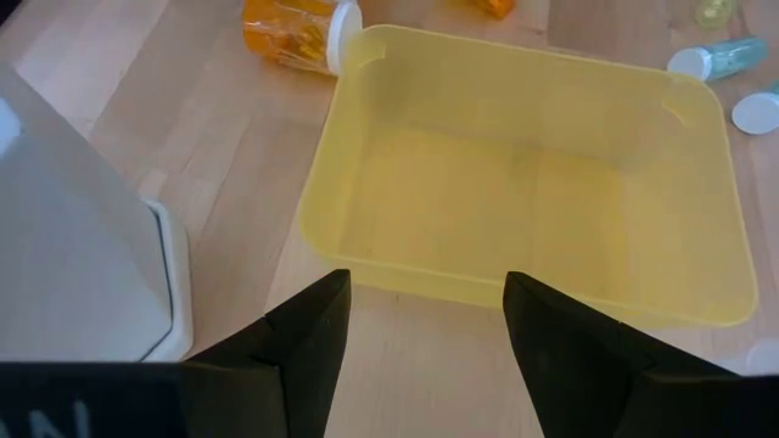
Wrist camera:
<question>TCP to the yellow plastic bin @ <515, 158>, side/vertical/depth components? Give it in centimeters. Use signs: + is right and down and forward.</question>
<answer>+6.8, -0.8, +15.6</answer>
<question>Measure the sideways offset of the white cap @ <756, 111> from the jaws. Give it in centimeters. Positive means right.</question>
<answer>+23.0</answer>
<question>How far must the jaws travel forward to reach the level of the white cap @ <756, 111>? Give it in centimeters.</question>
<answer>17.3</answer>
